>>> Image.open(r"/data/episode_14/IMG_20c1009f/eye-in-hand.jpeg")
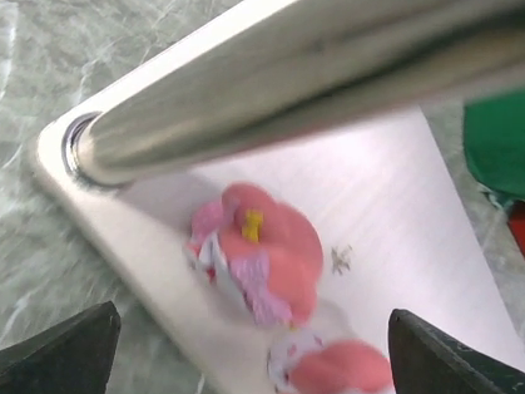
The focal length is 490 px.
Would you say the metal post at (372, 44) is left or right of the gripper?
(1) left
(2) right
(2)
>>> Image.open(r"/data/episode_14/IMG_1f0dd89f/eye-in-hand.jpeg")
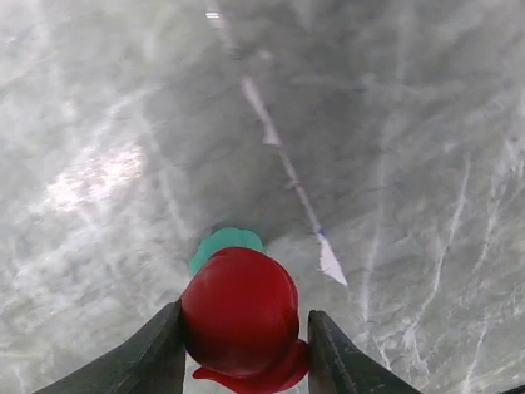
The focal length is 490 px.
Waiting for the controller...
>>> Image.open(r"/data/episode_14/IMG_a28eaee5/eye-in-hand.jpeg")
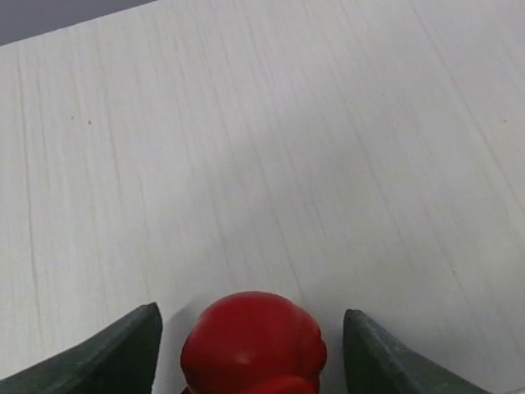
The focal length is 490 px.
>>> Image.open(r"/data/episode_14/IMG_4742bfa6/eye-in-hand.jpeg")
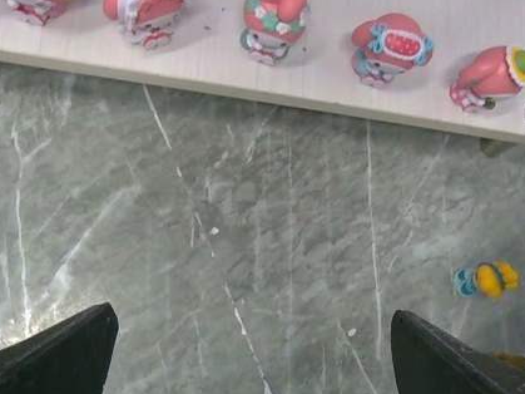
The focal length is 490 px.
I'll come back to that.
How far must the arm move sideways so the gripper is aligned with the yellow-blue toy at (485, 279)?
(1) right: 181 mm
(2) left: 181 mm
(1)
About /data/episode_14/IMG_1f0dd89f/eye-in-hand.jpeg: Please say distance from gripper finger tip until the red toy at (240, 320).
19 mm
